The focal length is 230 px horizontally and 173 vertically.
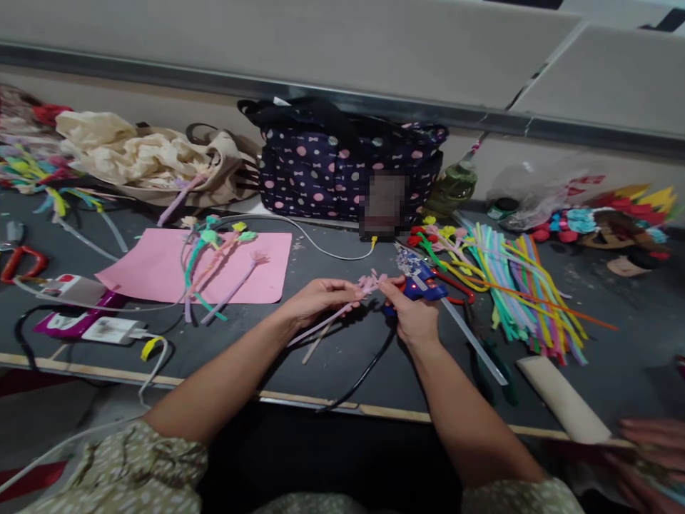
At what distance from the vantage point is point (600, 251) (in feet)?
1.89

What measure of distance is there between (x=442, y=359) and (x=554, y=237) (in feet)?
1.84

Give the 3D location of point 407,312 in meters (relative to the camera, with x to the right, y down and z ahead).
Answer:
(0.085, 0.097, 0.294)

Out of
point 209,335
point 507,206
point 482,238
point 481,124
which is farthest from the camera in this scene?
point 507,206

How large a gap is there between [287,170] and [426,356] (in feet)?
1.56

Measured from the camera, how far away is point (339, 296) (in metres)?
0.32

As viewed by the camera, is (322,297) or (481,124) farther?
(481,124)

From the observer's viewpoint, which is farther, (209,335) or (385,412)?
(209,335)

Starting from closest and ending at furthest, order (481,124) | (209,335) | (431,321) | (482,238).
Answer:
(431,321)
(209,335)
(481,124)
(482,238)

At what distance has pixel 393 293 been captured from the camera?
31.2 centimetres

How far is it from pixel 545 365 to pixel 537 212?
1.471 ft

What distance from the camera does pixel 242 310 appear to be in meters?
0.38

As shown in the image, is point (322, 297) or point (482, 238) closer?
point (322, 297)

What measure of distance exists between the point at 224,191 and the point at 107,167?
0.620ft

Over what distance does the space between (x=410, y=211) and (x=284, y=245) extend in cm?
28.9

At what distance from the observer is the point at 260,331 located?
11.42 inches

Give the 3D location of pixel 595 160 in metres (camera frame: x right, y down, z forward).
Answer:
(0.522, -0.265, 0.456)

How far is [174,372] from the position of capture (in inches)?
12.58

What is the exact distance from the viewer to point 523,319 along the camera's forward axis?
380 millimetres

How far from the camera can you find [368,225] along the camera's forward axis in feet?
1.60

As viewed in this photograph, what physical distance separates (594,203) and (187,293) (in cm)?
100.5

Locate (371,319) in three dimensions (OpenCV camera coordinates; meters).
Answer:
(0.049, 0.141, 0.382)

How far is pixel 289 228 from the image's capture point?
1.684 ft
